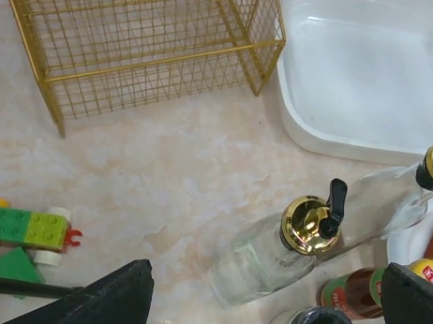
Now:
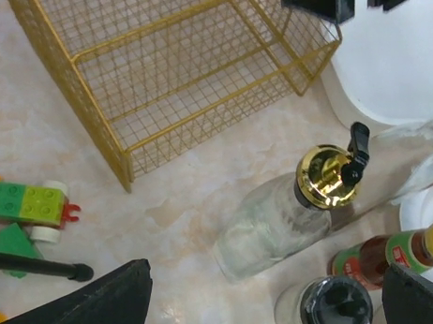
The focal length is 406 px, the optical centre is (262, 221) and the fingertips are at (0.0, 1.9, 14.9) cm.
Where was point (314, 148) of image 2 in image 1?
[300, 197]
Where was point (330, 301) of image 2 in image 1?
out of view
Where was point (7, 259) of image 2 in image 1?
[11, 284]
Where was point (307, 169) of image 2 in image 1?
[291, 218]
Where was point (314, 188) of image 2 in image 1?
[296, 236]
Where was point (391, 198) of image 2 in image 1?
[377, 235]
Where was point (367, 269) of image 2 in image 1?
[353, 299]
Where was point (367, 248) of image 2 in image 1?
[353, 280]
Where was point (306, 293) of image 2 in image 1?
[294, 323]
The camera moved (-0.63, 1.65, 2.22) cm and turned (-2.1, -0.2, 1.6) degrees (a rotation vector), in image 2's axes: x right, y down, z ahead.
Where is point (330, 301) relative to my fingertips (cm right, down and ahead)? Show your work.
Match in image 1: out of view, so can't triangulate
Estimated depth ≈ 35.3 cm
Right of the camera = (x - centre x) · depth / focal length = (330 - 262) · 35.3 / 406 = 5.9 cm
Down from the camera = (y - centre y) · depth / focal length = (301 - 221) · 35.3 / 406 = 7.0 cm
Offset = (right, down, depth) - fingertips = (5.9, 7.0, 35.3) - (0.0, 1.9, 14.9) = (5.9, 5.1, 20.4) cm
Between the fingers? no
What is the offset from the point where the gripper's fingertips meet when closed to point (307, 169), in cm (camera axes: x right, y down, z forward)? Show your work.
Match in image 1: (291, 218)
Lens distortion: small
Corrected for the turn = (291, 218) rotated by (2.1, 0.2, -1.6) degrees = (292, 202)
Parallax in y = 202 - 169 = 33 px
Pixels from centre = 202 - 221 = -19 px
Depth = (focal length · move down - pixels from centre · move ahead) / parallax = (406 · 1.65 - (-19) · 2.22) / 33 = (669.9 - (-42.18)) / 33 = 712.08 / 33 = 21.6 cm
Right of the camera = (x - centre x) · depth / focal length = (307 - 262) · 21.6 / 406 = 2.4 cm
Down from the camera = (y - centre y) · depth / focal length = (169 - 221) · 21.6 / 406 = -2.8 cm
Offset = (right, down, depth) - fingertips = (2.4, -2.8, 21.6) - (0.0, 1.9, 14.9) = (2.4, -4.7, 6.7) cm
Between the fingers? no
